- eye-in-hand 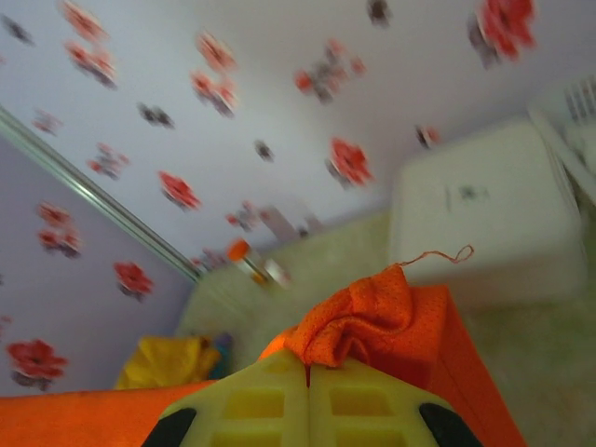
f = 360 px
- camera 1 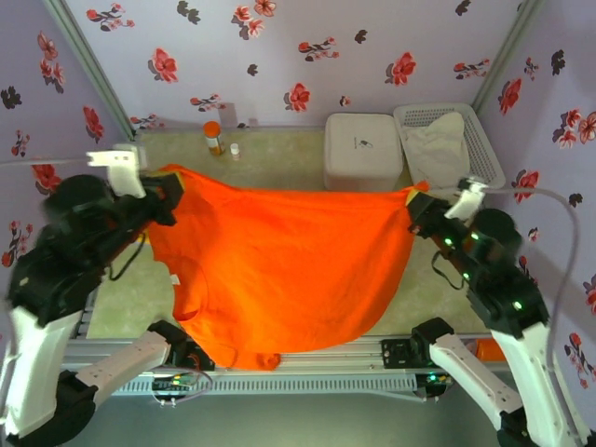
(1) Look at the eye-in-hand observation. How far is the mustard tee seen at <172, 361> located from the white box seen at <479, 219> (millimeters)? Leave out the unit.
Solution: 619
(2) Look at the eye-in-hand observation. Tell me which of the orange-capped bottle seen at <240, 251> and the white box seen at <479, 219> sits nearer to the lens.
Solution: white box
